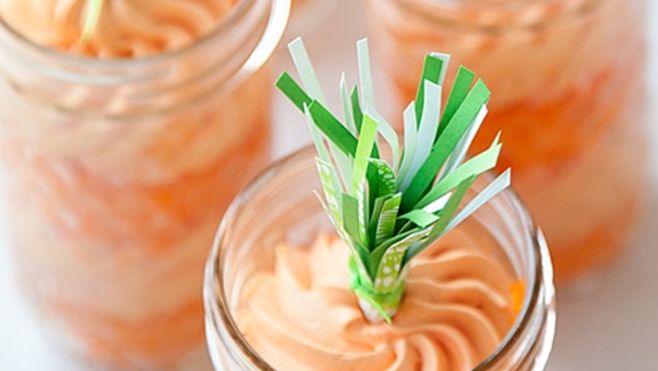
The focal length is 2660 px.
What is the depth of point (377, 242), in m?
0.536
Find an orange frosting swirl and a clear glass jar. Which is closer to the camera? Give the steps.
Orange frosting swirl: at (379, 351), depth ≈ 54.9 cm
Clear glass jar: at (529, 13), depth ≈ 60.8 cm
Compare the depths: 54.9 < 60.8
Closer to the camera: orange frosting swirl
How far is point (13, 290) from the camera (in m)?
0.663
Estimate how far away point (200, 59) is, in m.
0.596
